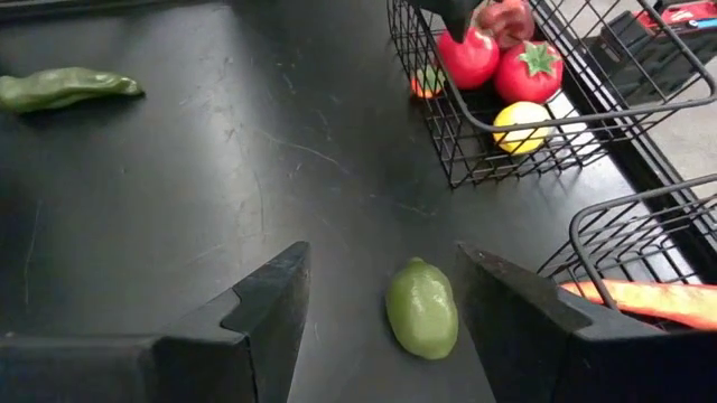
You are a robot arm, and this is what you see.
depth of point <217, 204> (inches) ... 14
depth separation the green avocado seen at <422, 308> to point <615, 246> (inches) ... 3
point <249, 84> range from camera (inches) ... 17
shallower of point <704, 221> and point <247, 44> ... point <704, 221>
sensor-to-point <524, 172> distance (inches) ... 15
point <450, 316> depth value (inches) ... 11
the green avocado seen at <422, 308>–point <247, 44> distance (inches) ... 15
